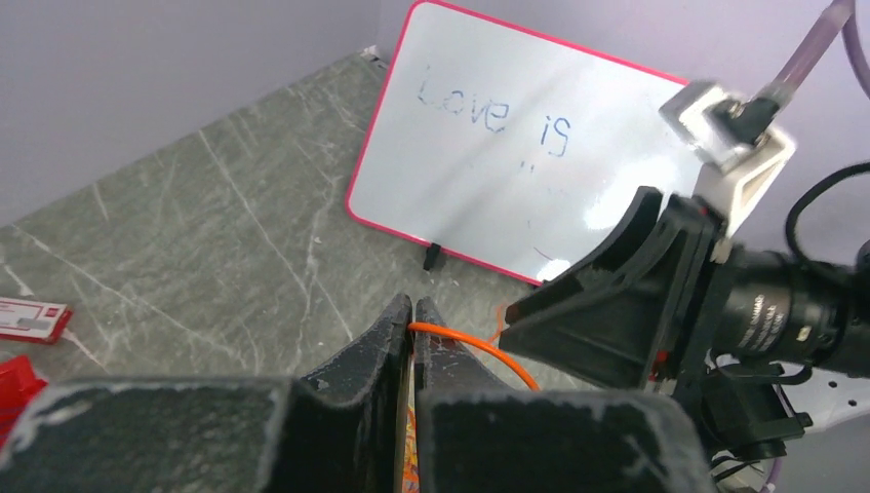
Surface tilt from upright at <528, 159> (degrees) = 49
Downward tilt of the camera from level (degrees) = 54
